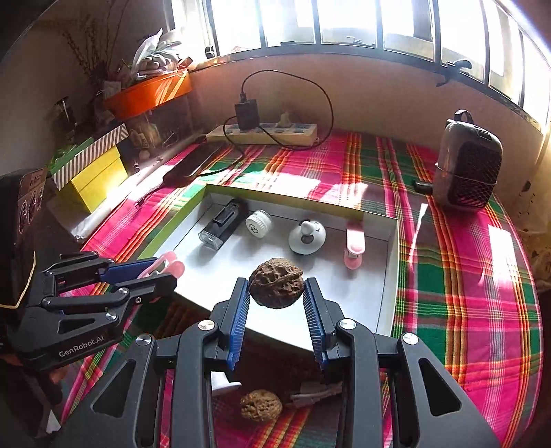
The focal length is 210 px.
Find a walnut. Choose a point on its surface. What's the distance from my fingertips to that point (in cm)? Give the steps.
Where the fingertips would meet: pixel (275, 289), depth ≈ 12.9 cm
Walnut: pixel (277, 283), depth ≈ 11.0 cm
Ahead = object depth - fingertip depth = 11.0 - 12.9 = -1.9 cm
Right of the fingertips ≈ 0.1 cm
Down from the fingertips ≈ -0.9 cm
Total distance = √(ahead² + right² + down²) = √((-1.9)² + 0.1² + (-0.9)²) = 2.1 cm
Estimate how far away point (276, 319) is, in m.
0.17
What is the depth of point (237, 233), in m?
0.25
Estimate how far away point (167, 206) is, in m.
0.31
